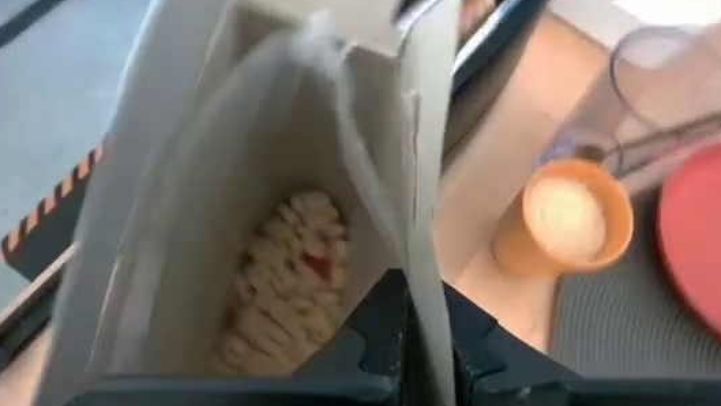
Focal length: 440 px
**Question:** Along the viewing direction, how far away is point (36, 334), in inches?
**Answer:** Looks like 13.5 in.

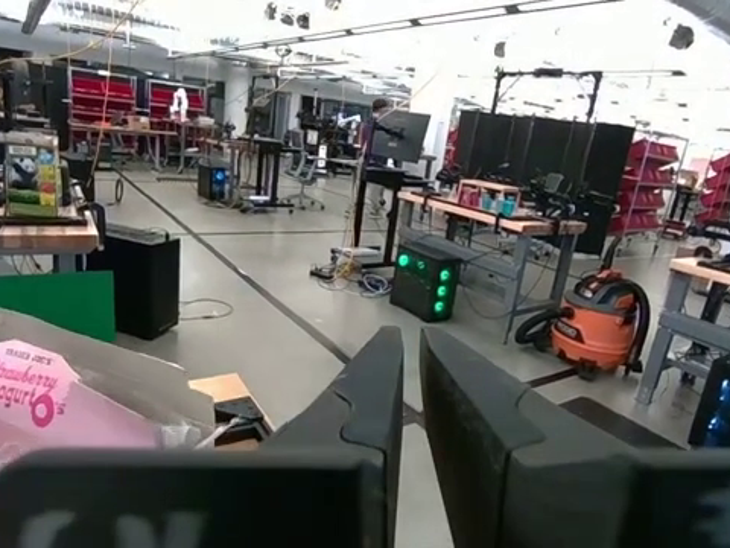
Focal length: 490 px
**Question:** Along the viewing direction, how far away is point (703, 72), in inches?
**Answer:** Looks like 187.7 in.

